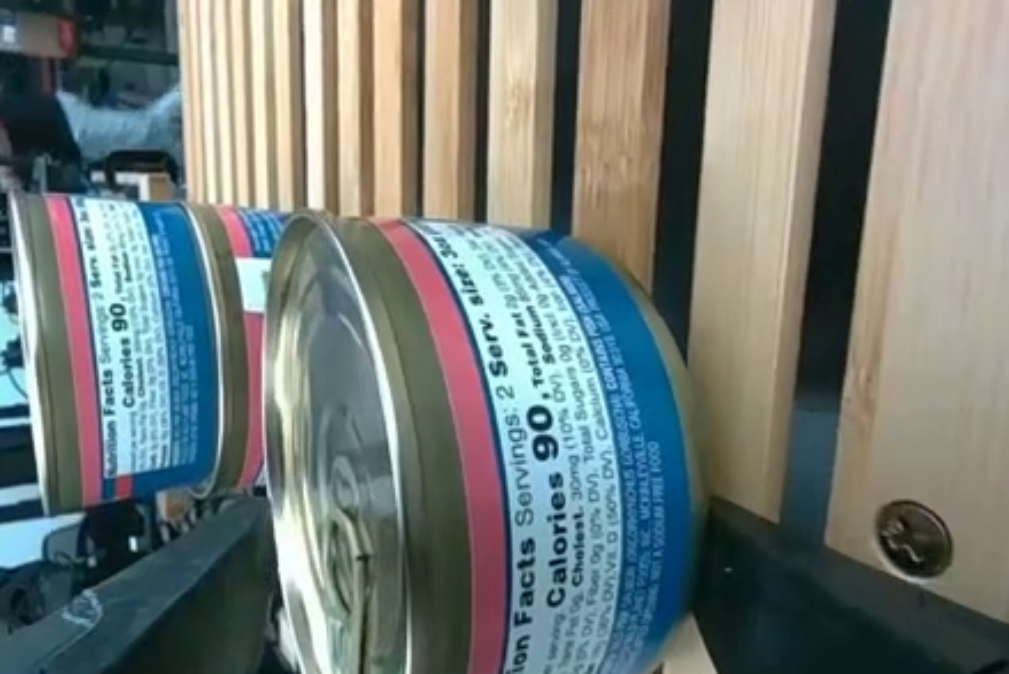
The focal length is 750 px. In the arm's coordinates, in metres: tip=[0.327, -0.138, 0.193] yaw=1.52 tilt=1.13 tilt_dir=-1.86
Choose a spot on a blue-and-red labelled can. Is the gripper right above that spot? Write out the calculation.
Blue-and-red labelled can: pixel (476, 470)
Spot straight below the gripper: (498, 538)
Offset right in the picture ≈ 0.015 m (as if seen from straight overhead; perspective puts the point's pixel left of the landing spot)
Offset up in the picture ≈ 0.015 m
Picture right, in the arm's axes = (cos(yaw), sin(yaw)) = (cos(1.52), sin(1.52)) = (0.051, 0.999)
Picture up, in the arm's axes = (-sin(yaw), cos(yaw)) = (-0.999, 0.051)
Move = offset right * picture right + offset up * picture up = 0.015 * (0.051, 0.999) + 0.015 * (-0.999, 0.051) = (-0.014, 0.016) m
New position = tip + move = (0.327, -0.138) + (-0.014, 0.016) = (0.313, -0.122) m
Length of the move = sqrt((-0.014)^2 + 0.016^2) = 0.021 m
Lined up (within 0.02 m)? 0.021 >= 0.02, so no
